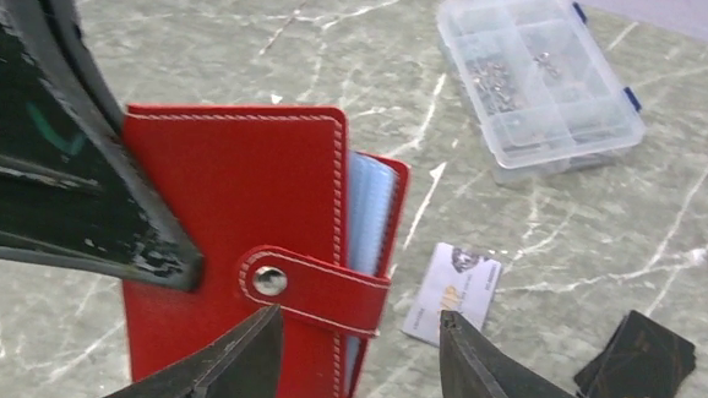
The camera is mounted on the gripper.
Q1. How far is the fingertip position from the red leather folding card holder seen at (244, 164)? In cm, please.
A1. About 5.7cm

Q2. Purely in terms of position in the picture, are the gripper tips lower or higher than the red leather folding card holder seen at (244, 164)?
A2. Lower

